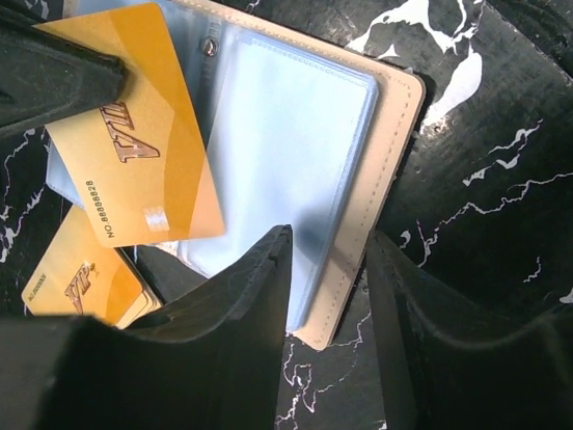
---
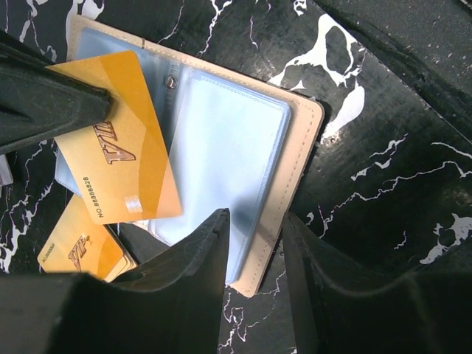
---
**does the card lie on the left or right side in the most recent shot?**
left

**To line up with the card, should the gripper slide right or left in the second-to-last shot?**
left

